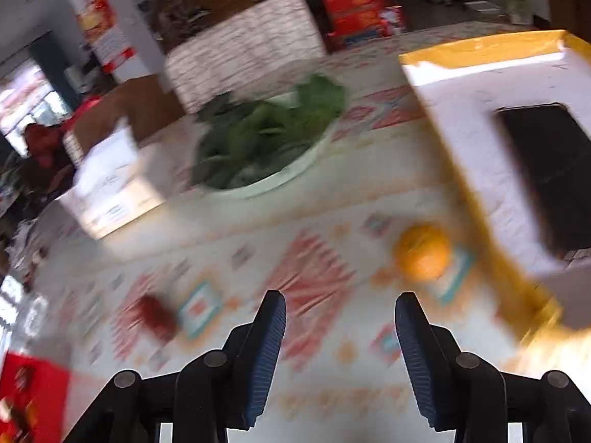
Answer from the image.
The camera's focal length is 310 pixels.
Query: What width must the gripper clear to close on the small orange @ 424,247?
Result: roughly 3.3 centimeters
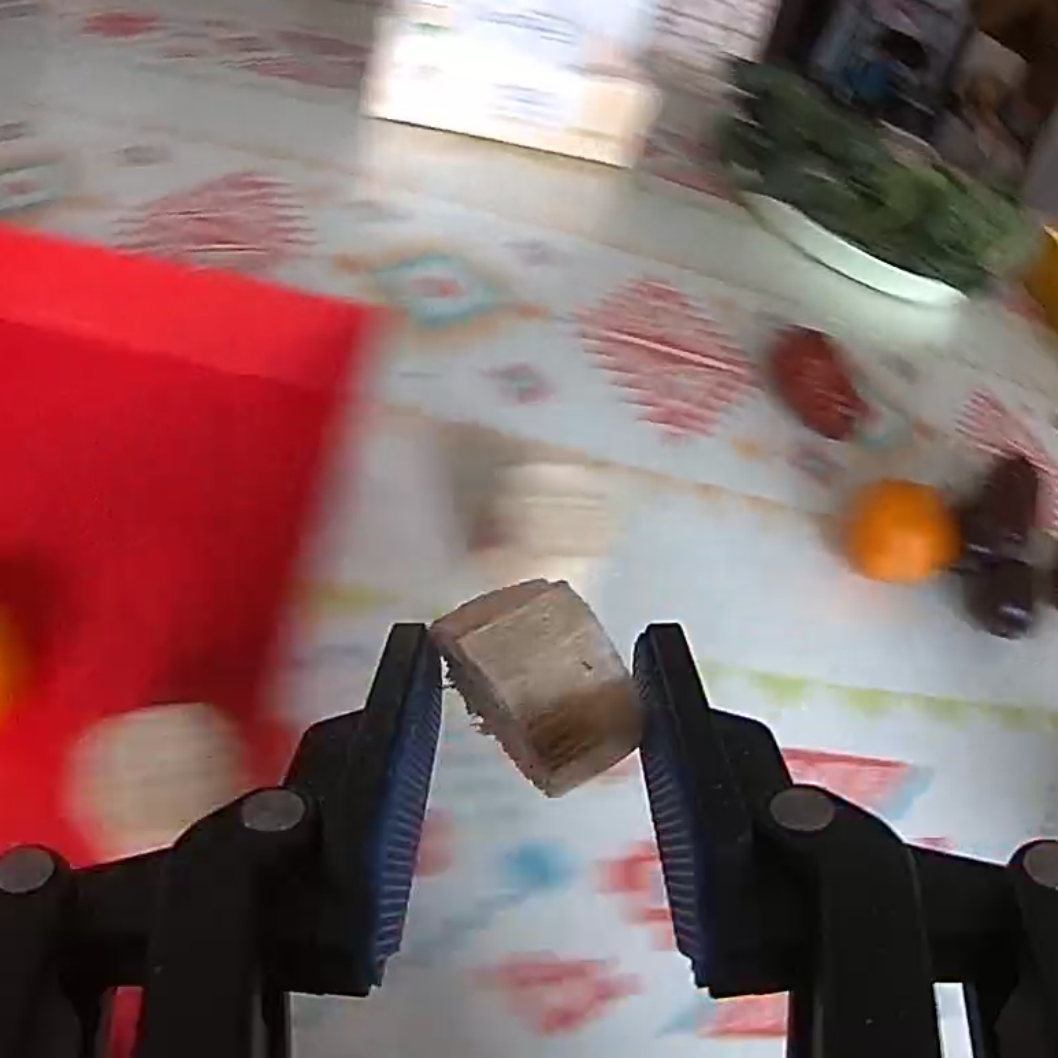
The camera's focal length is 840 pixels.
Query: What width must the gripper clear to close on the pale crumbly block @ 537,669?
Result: roughly 2.0 centimeters
